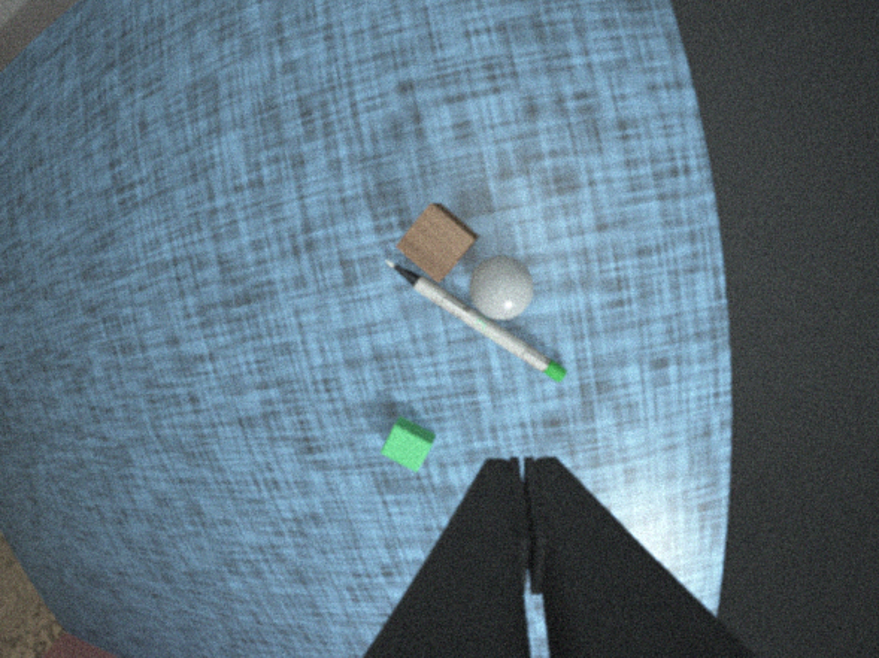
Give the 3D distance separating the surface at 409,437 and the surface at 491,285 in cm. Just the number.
12.9

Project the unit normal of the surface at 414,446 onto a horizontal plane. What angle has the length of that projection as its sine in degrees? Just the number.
1

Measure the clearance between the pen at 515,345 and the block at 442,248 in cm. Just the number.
0.8

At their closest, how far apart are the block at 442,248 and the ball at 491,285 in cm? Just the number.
1.1

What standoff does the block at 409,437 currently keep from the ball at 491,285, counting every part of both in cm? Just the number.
10.3

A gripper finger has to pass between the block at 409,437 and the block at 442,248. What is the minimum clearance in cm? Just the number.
11.0

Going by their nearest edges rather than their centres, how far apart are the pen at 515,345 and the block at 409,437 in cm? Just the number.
8.6

